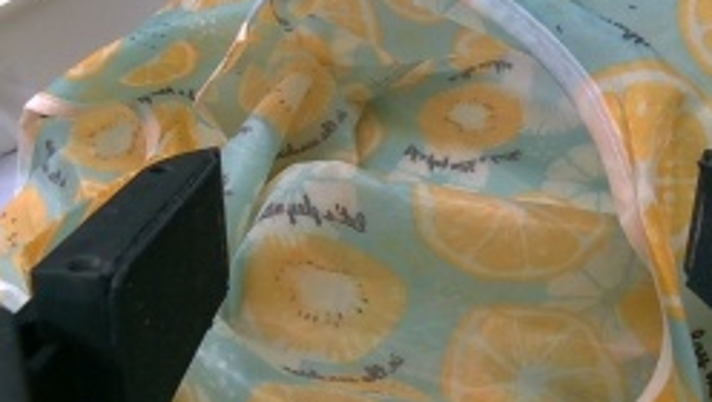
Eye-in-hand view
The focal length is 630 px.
1. Which object has the greater depth, the point at (678,18) or the point at (153,110)? Reply in plain English.
For the point at (678,18) versus the point at (153,110), the deeper object is the point at (153,110).
2. Which object has the greater depth, the point at (667,219) or the point at (259,251)? Reply in plain English.
For the point at (667,219) versus the point at (259,251), the deeper object is the point at (259,251).
3. Which object has the greater depth, the point at (334,216) or the point at (162,4)? Reply in plain English.
For the point at (334,216) versus the point at (162,4), the deeper object is the point at (162,4).
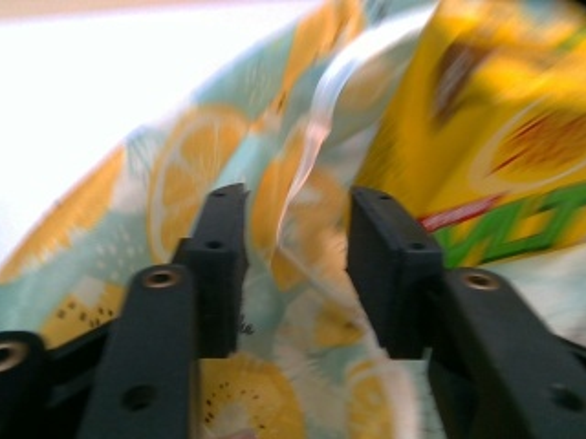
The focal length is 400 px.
4. Which object has the greater depth, the point at (401,335) or the point at (24,117)? Reply in plain English.
For the point at (401,335) versus the point at (24,117), the deeper object is the point at (24,117).
5. Which object has the greater depth, the point at (96,357) or the point at (11,81)? Reply in plain English.
For the point at (96,357) versus the point at (11,81), the deeper object is the point at (11,81).
6. Which object has the greater depth, the point at (110,149) or the point at (222,308)? Reply in plain English.
For the point at (110,149) versus the point at (222,308), the deeper object is the point at (110,149).
